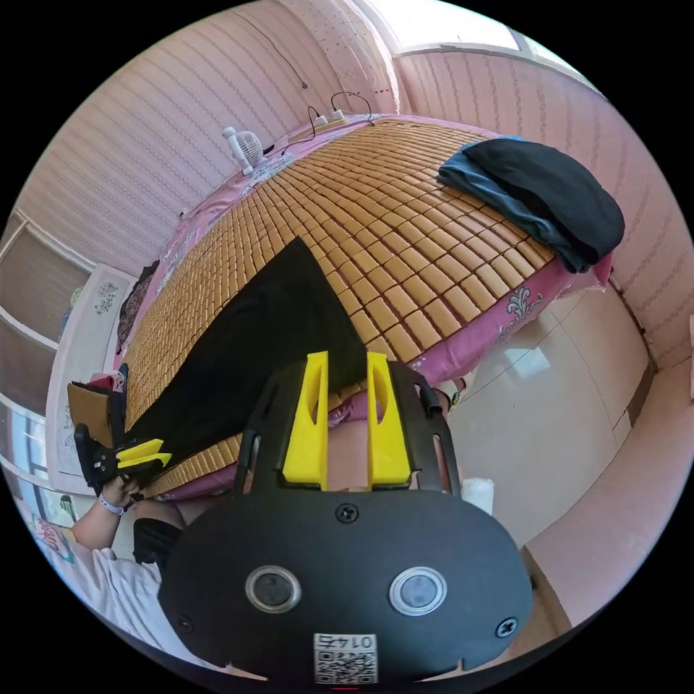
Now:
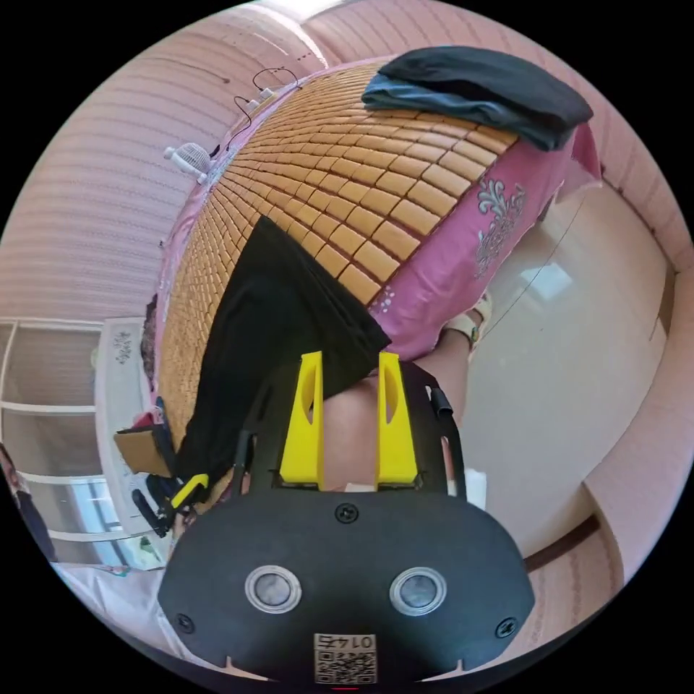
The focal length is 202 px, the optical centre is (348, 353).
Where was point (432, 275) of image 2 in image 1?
[458, 352]
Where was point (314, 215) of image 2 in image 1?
[371, 264]
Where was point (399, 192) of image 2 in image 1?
[454, 277]
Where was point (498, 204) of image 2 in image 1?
[520, 308]
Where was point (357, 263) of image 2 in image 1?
[405, 325]
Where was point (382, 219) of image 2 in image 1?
[435, 295]
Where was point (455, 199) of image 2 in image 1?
[494, 299]
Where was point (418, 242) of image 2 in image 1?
[459, 326]
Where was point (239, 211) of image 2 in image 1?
[286, 223]
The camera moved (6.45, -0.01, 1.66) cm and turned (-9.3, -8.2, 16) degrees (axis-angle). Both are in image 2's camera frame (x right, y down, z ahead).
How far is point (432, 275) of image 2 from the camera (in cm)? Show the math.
In image 1: (458, 352)
Lens distortion: too large to triangulate
Depth ≈ 16.5 cm
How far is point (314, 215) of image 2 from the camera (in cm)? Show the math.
In image 1: (371, 264)
Lens distortion: too large to triangulate
Depth ≈ 20.2 cm
